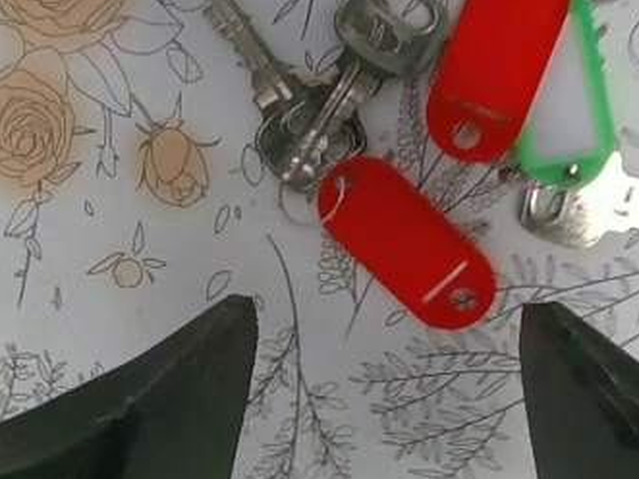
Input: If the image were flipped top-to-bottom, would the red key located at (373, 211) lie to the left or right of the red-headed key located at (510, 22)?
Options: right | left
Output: left
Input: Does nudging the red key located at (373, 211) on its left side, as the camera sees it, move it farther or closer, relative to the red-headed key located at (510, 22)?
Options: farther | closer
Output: closer
